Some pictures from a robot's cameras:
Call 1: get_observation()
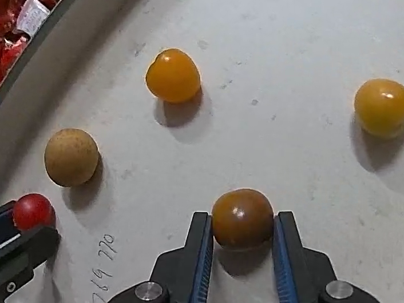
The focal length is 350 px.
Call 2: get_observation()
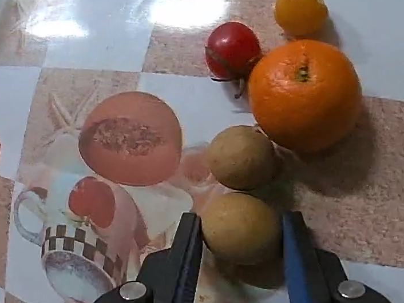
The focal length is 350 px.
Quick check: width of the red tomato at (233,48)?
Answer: about 21 millimetres
